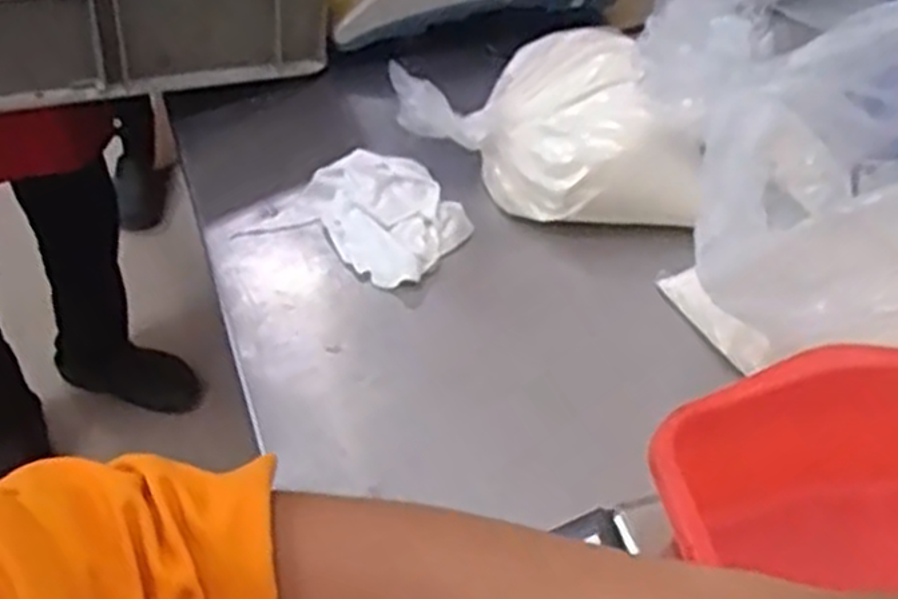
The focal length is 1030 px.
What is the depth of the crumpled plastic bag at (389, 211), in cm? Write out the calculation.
Edges: (319, 169), (422, 282)
True size ≈ 13.2 cm
Size in the image = √((422 - 319)² + (282 - 169)²) = 153 px
Distance from the camera = focal length × true size / size in the image = 1030 × 13.2 / 153 = 88.9 cm
